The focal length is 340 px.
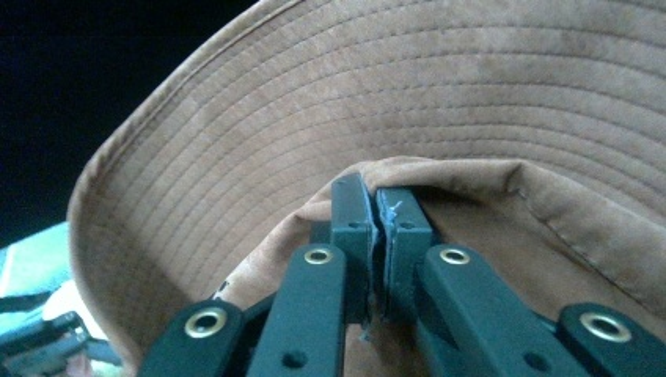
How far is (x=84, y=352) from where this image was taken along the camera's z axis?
272mm

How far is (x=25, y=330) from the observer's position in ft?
0.865

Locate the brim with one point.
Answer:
[314, 102]

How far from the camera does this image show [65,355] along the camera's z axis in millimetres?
264

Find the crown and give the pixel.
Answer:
(440, 176)
